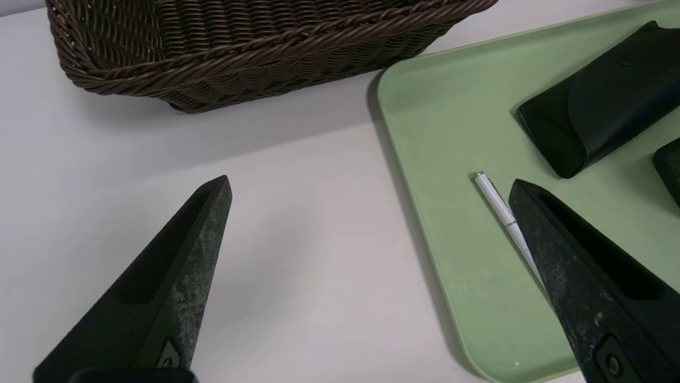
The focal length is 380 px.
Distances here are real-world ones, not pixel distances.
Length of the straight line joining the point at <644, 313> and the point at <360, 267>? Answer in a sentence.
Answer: The 3D distance between the point at <644, 313> and the point at <360, 267> comes to 9 in.
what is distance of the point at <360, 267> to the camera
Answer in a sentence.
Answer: From where the picture was taken, the point at <360, 267> is about 11 in away.
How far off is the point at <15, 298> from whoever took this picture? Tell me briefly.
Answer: The depth at the point at <15, 298> is 11 in.
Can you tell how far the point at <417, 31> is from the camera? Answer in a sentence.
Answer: Seen from the camera, the point at <417, 31> lies at a depth of 10 in.
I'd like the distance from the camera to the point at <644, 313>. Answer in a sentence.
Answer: The camera's distance to the point at <644, 313> comes out to 3 in.
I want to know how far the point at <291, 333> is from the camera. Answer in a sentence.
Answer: In this image, the depth of the point at <291, 333> is roughly 11 in.
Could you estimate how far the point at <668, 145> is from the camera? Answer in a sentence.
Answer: The point at <668, 145> has a depth from the camera of 11 in.
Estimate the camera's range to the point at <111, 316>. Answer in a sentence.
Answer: The point at <111, 316> has a depth from the camera of 3 in.
